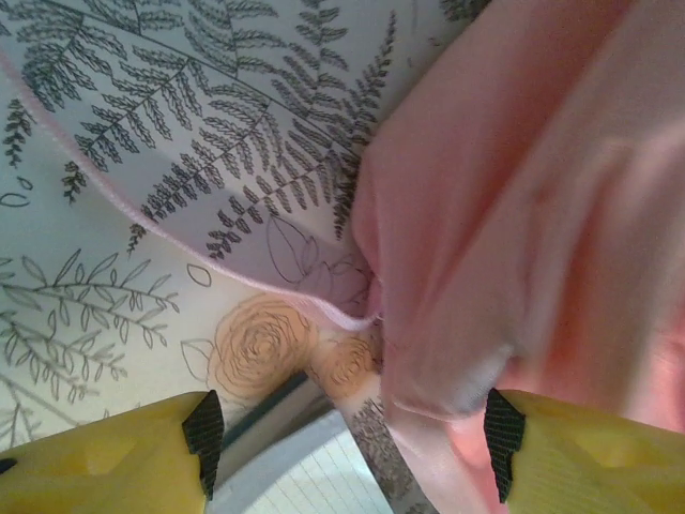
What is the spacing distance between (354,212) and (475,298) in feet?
0.208

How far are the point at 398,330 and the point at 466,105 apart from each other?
62 millimetres

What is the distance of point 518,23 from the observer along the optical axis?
0.344 ft

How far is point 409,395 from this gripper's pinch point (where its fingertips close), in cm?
1.7

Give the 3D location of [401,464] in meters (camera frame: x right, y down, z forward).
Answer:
(0.028, 0.104, 0.210)

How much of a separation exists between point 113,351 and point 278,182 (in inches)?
2.62

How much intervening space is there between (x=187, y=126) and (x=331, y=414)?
0.346 ft

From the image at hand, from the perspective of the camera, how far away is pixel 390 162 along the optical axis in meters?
0.122

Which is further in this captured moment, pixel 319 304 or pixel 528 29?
pixel 319 304

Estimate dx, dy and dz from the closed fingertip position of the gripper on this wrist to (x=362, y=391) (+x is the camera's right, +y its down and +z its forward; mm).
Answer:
(5, 23, 84)

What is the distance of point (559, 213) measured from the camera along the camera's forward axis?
86 millimetres

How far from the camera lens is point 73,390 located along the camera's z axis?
107mm

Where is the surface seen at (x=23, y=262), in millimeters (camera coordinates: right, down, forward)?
(-74, 1, 94)

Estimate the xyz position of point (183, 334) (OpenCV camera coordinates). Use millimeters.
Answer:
(-48, 23, 122)

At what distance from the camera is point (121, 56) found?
9.6cm

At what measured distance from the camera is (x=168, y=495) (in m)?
0.069

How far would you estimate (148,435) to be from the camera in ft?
0.233

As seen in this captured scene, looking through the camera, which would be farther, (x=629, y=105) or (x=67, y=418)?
(x=67, y=418)

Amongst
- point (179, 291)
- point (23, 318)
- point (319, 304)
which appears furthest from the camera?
point (319, 304)

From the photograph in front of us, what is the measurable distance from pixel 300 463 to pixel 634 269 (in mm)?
121

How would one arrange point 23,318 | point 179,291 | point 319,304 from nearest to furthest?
point 23,318 < point 179,291 < point 319,304

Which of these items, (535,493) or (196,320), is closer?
(535,493)

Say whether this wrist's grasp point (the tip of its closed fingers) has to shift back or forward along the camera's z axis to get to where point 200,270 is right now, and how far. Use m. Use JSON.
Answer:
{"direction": "forward", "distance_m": 0.027}

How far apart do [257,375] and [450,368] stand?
7.3 cm

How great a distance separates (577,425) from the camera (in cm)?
7.2

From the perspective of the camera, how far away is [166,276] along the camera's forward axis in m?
0.115

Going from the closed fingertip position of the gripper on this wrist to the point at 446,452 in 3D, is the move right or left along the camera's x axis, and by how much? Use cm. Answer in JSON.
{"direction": "right", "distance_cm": 2.4}
